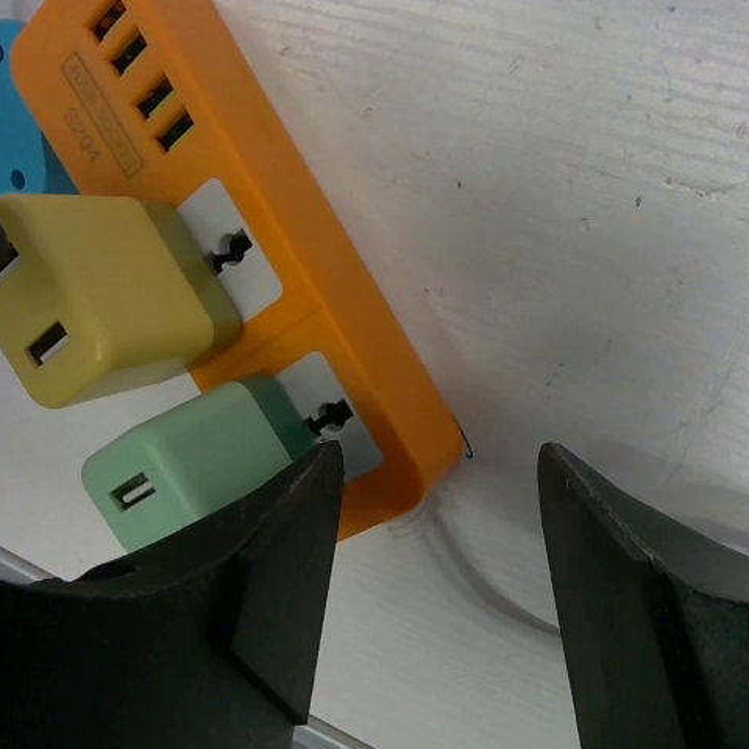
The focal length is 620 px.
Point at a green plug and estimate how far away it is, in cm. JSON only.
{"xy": [194, 459], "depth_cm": 12.5}
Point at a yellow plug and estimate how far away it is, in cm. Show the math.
Position in the image: (105, 300)
Opposite edges: (37, 195), (151, 383)
Apparent size = sqrt((151 - 37)**2 + (383 - 195)**2) = 220 px
Physical size ~ 4.5 cm
Distance = focal length * physical size / apparent size = 620 * 4.5 / 220 = 12.7 cm
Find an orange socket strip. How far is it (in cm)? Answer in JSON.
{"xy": [211, 125], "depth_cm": 14.8}
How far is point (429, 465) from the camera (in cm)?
15.8
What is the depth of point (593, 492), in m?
0.107
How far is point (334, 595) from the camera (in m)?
0.213
